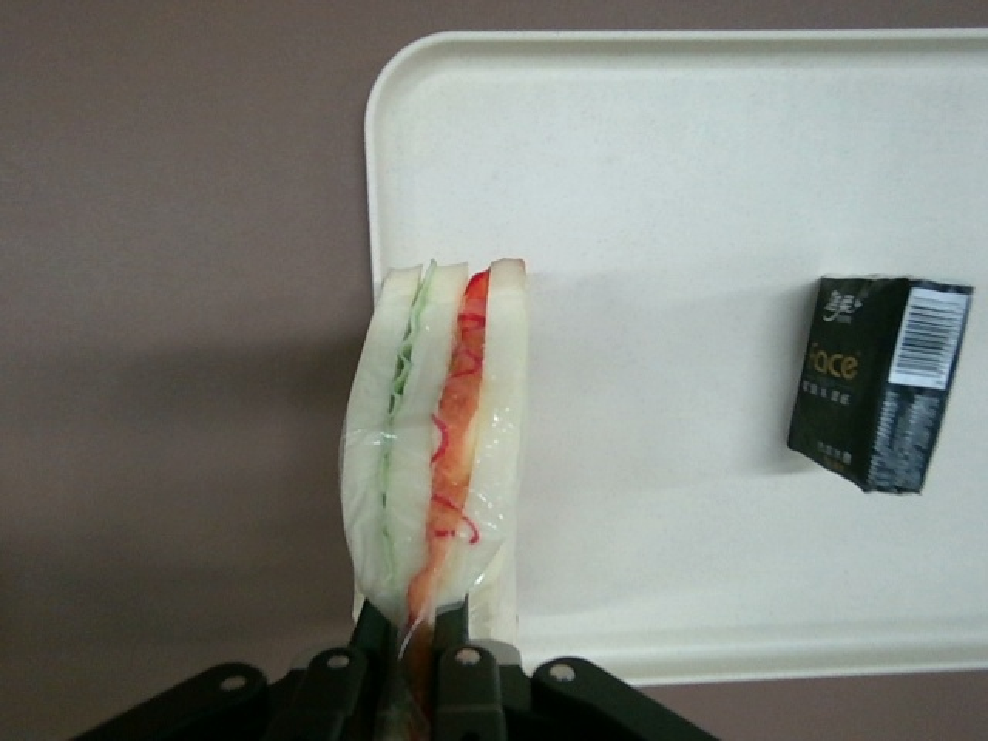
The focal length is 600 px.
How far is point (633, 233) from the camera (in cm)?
24.0
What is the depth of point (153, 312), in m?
0.239
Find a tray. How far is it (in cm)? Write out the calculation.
Pixel: (676, 181)
Edges: (676, 33), (679, 682)
Size in the image = sqrt((679 - 676)^2 + (682 - 33)^2) = 649 px
Actual size: about 26.9 cm
Depth = focal length * actual size / size in the image = 600 * 26.9 / 649 = 24.9 cm
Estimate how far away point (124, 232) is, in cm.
23.4
